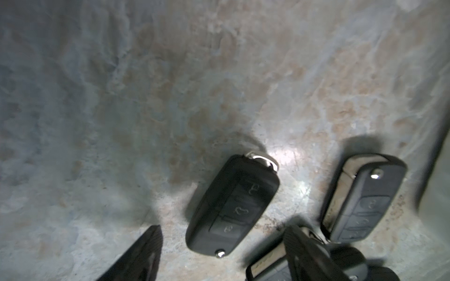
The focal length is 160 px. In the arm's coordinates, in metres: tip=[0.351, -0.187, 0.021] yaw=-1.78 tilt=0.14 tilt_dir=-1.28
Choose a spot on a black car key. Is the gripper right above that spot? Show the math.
Black car key: at (232, 206)
Going straight down, the gripper lands at: (222, 231)
Gap right in the picture: about 0.006 m
Gap up in the picture: about 0.021 m
Picture right, in the arm's axes = (cos(yaw), sin(yaw)) = (cos(-1.78), sin(-1.78)) = (-0.208, -0.978)
Picture up, in the arm's axes = (-sin(yaw), cos(yaw)) = (0.978, -0.208)
Move = gap right * picture right + gap up * picture up = 0.006 * (-0.208, -0.978) + 0.021 * (0.978, -0.208) = (0.019, -0.010) m
New position = tip + move = (0.351, -0.187) + (0.019, -0.010) = (0.370, -0.197) m
Distance to move = sqrt(0.019^2 + (-0.010)^2) = 0.021 m
Lined up (within 0.02 m)? 0.021 >= 0.02, so no
